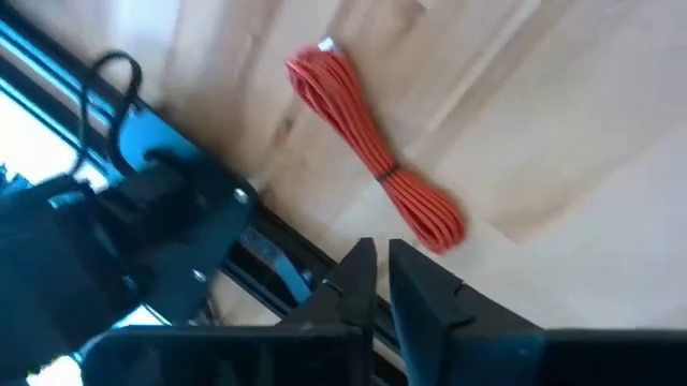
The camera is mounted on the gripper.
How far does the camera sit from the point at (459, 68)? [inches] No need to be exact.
Approx. 7 inches.

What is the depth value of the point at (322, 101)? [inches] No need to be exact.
Approx. 8 inches.

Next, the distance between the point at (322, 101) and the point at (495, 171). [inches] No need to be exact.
Approx. 4 inches.

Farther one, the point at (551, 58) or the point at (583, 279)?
The point at (583, 279).

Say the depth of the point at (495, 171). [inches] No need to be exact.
Approx. 8 inches.

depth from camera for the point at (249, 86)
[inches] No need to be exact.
Approx. 9 inches.

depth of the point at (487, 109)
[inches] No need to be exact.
Approx. 8 inches.

